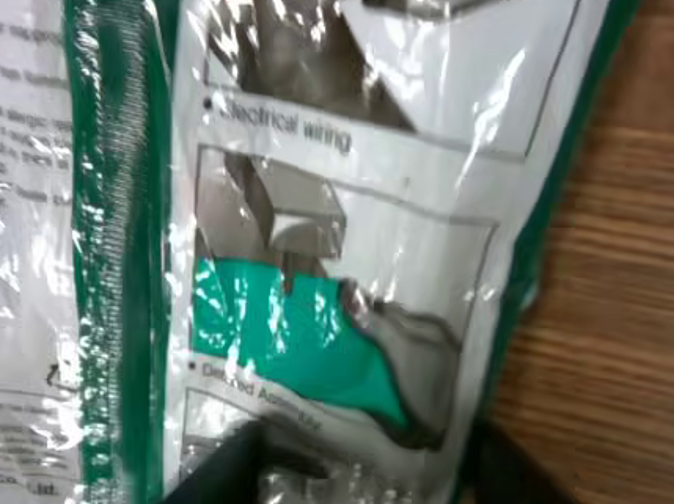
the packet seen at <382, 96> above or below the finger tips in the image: Above
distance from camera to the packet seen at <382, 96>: 6.9 cm
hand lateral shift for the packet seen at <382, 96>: Right: 0.2 cm
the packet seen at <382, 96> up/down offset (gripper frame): Up: 6.2 cm
